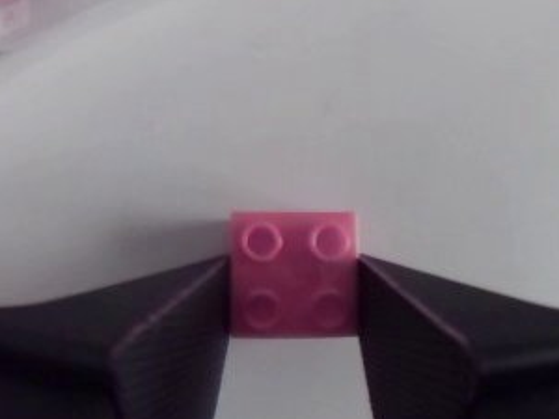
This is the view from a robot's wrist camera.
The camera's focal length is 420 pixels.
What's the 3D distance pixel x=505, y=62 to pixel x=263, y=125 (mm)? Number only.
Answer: 94
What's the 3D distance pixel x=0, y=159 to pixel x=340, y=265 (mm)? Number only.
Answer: 115
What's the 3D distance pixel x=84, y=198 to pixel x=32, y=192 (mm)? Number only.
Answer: 20
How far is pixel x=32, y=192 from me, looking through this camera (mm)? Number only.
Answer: 120
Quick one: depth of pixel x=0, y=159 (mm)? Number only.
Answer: 121
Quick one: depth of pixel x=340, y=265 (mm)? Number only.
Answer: 107
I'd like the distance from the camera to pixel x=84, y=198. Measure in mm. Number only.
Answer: 121
